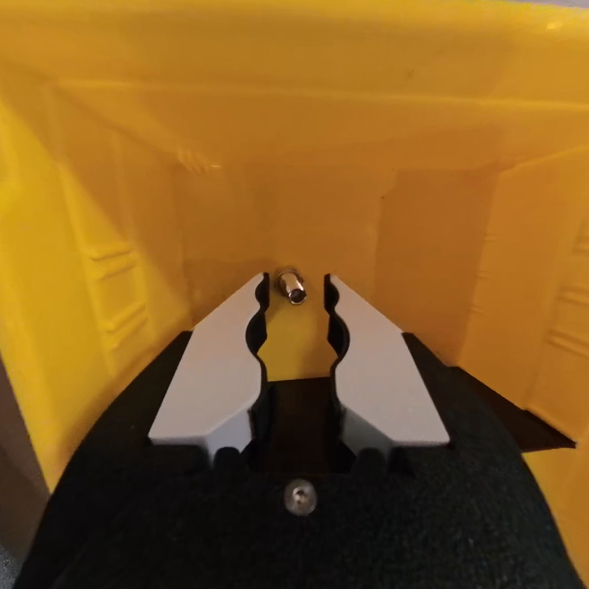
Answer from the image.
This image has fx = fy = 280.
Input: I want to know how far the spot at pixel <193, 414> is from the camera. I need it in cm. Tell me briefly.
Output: The depth of the spot at pixel <193, 414> is 6.7 cm.
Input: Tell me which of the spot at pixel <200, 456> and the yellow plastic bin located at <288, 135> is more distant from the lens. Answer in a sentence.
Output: Of the spot at pixel <200, 456> and the yellow plastic bin located at <288, 135>, the more remote from the camera is the yellow plastic bin located at <288, 135>.
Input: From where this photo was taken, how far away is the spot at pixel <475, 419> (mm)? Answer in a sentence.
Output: In this image, the depth of the spot at pixel <475, 419> is roughly 66 mm.
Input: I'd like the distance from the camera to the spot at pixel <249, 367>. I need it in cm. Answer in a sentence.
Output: Relative to the camera, the spot at pixel <249, 367> sits at a depth of 8.0 cm.
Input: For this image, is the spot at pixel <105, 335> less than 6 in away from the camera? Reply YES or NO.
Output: YES
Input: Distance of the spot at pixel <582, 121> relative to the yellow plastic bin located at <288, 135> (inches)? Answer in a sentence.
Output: distance from the yellow plastic bin located at <288, 135> to the spot at pixel <582, 121> is roughly 4.0 in
